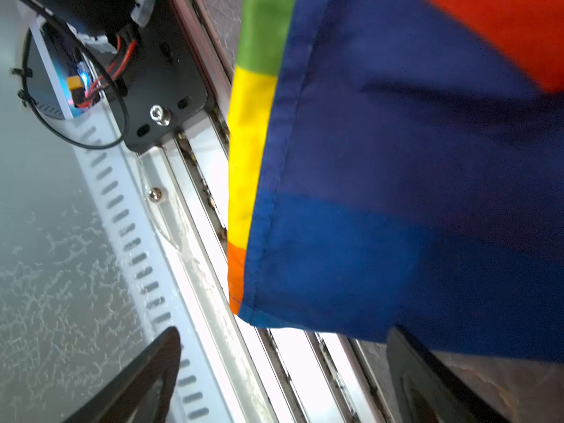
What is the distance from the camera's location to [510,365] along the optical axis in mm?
132

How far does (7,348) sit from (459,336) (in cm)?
33.6

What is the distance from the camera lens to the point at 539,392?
0.130 meters

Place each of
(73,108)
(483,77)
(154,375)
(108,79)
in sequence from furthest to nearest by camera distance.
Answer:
(73,108) > (108,79) > (483,77) > (154,375)

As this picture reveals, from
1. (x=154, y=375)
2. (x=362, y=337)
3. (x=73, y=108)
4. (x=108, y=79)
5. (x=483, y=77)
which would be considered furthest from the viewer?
(x=73, y=108)

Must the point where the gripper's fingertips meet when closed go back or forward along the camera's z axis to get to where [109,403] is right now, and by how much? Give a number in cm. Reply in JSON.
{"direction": "back", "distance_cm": 3.5}

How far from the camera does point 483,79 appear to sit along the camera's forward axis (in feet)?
0.361

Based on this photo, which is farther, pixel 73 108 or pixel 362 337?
pixel 73 108

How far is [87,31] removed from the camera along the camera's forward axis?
142mm

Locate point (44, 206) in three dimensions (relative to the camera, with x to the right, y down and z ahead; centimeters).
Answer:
(-19.2, -0.4, 19.0)

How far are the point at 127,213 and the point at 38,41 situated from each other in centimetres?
15.7

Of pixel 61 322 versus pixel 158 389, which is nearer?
pixel 158 389

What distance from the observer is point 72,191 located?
0.185m

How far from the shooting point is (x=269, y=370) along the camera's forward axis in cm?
15.9

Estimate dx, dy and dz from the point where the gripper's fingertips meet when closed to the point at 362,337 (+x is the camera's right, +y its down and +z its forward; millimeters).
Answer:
(48, 19, 42)

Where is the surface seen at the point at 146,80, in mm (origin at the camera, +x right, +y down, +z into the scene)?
(-94, -85, 162)

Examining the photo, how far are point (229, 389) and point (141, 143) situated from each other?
17.0 centimetres

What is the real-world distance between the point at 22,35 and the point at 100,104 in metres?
0.100

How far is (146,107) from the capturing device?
0.163 m

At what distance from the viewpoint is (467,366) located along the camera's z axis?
136 mm

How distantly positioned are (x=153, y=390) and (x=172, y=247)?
10.3 centimetres

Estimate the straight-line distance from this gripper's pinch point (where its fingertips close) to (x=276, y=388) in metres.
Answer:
0.087

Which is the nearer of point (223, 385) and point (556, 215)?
point (556, 215)

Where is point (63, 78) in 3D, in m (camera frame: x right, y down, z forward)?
(-0.174, -0.100, 0.185)

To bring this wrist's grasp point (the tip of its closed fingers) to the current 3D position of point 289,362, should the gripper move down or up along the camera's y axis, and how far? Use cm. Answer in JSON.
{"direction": "down", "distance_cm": 4.4}

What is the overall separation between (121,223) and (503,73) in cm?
24.4

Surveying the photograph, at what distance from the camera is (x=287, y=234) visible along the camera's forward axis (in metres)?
0.130
